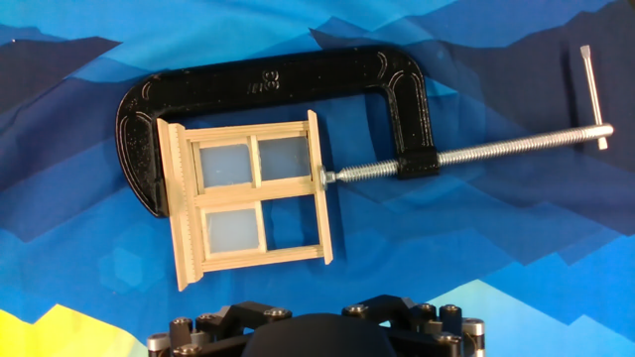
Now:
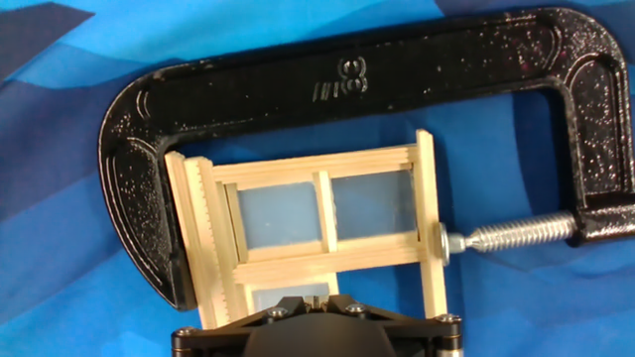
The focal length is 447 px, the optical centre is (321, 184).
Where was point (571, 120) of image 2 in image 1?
[392, 105]
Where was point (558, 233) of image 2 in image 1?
[389, 170]
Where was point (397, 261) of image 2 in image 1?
[298, 193]
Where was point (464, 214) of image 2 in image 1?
[339, 163]
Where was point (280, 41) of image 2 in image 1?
[229, 60]
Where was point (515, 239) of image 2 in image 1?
[363, 173]
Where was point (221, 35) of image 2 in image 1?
[195, 56]
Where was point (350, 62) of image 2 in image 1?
[269, 72]
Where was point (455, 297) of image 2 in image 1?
[336, 220]
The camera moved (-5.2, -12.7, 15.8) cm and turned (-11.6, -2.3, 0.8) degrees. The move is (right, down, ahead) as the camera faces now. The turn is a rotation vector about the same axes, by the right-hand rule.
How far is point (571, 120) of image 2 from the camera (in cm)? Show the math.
Same point in image 1: (392, 105)
Lens distortion: small
With the camera's turn undone = (392, 105) rotated by (11.6, 2.3, -0.8) degrees = (414, 5)
Shift in x = 414 − 571 = -157 px
Pixels from centre = 414 − 321 = 93 px
Depth = (focal length × move right − pixels from centre × move ahead) / shift = (447 × (-5.2) − 93 × 15.8) / (-157) = (-2324.4 − 1469.4) / (-157) = -3793.8 / (-157) = 24.2 cm
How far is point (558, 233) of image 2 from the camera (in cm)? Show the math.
Same point in image 1: (389, 170)
Lens distortion: small
With the camera's turn undone = (389, 170) rotated by (11.6, 2.3, -0.8) degrees = (409, 76)
Shift in y = 76 − 233 = -157 px
Pixels from centre = 76 − 184 = -108 px
Depth = (focal length × move down − pixels from centre × move ahead) / shift = (447 × (-12.7) − (-108) × 15.8) / (-157) = (-5676.9 − (-1706.4)) / (-157) = -3970.5 / (-157) = 25.3 cm
